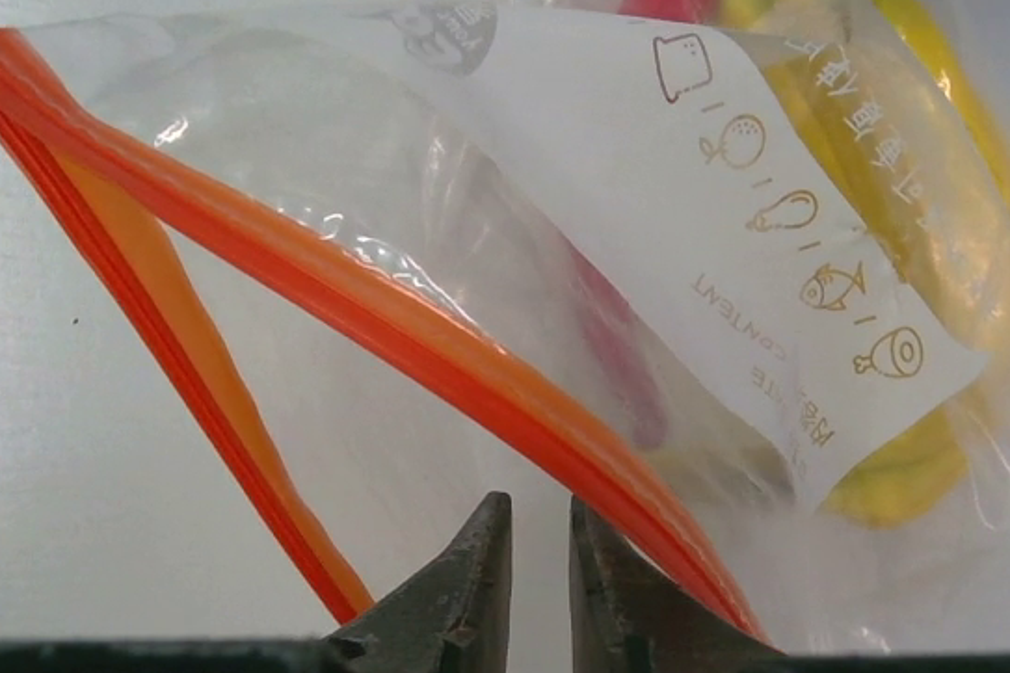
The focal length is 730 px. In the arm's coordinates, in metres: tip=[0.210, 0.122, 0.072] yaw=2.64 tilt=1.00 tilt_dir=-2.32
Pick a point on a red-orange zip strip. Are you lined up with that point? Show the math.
Red-orange zip strip: pixel (523, 406)
Where the gripper would land if lowered vertically: (538, 507)
Gap right in the picture ≈ -0.018 m
Gap up in the picture ≈ 0.018 m
Picture right, in the arm's axes = (cos(yaw), sin(yaw)) = (cos(2.64), sin(2.64)) = (-0.877, 0.481)
Picture up, in the arm's axes = (-sin(yaw), cos(yaw)) = (-0.481, -0.877)
Move = gap right × picture right + gap up × picture up = -0.018 × (-0.877, 0.481) + 0.018 × (-0.481, -0.877) = (0.007, -0.024) m
Target = tip + move = (0.210, 0.122) + (0.007, -0.024) = (0.217, 0.098) m
Distance to move = √(0.007² + (-0.024)²) = 0.025 m
Lined up (within 0.02 m)? 0.025 ≥ 0.02, so no
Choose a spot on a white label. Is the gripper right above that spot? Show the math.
White label: pixel (638, 129)
Where the gripper would land if lowered vertically: (538, 507)
Gap right in the picture ≈ 0.004 m
Gap up in the picture ≈ 0.064 m
Picture right, in the arm's axes = (cos(yaw), sin(yaw)) = (cos(2.64), sin(2.64)) = (-0.877, 0.481)
Picture up, in the arm's axes = (-sin(yaw), cos(yaw)) = (-0.481, -0.877)
Move = gap right × picture right + gap up × picture up = 0.004 × (-0.877, 0.481) + 0.064 × (-0.481, -0.877) = (-0.034, -0.054) m
Target = tip + move = (0.210, 0.122) + (-0.034, -0.054) = (0.176, 0.068) m
Distance to move = √((-0.034)² + (-0.054)²) = 0.064 m
Lined up (within 0.02 m)? 0.064 ≥ 0.02, so no
